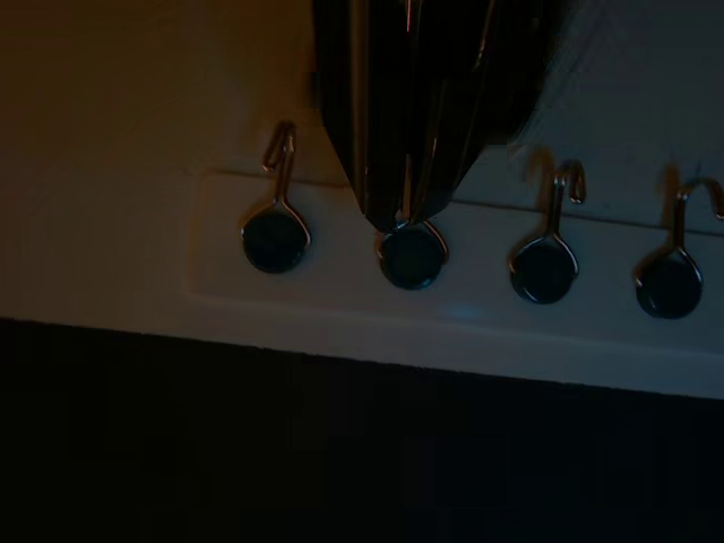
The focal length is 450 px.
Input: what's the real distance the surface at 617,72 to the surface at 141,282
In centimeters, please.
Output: 15.8 cm
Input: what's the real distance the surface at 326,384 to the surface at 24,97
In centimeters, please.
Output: 12.5 cm
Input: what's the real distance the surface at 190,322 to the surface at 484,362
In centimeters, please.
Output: 9.3 cm
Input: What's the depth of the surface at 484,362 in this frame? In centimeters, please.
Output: 14.1 cm
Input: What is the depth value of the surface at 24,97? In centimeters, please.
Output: 13.2 cm
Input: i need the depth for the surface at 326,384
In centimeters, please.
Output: 14.3 cm
